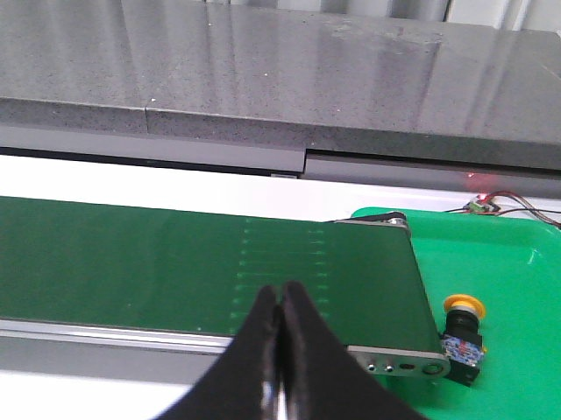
Operator: Camera-to-spot at pixel (533, 116) range?
A: 63.7 centimetres B: 129.1 centimetres C: 90.7 centimetres D: 44.7 centimetres
Robot: A
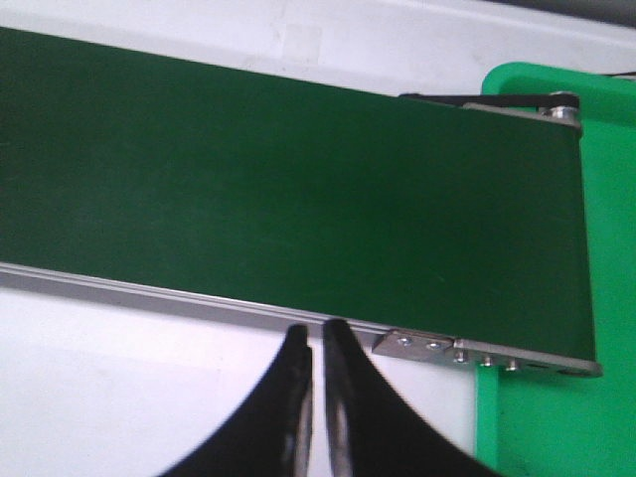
Operator: Camera-to-spot at pixel (251, 237) range?
A: 18.4 centimetres B: 27.4 centimetres
Robot: B
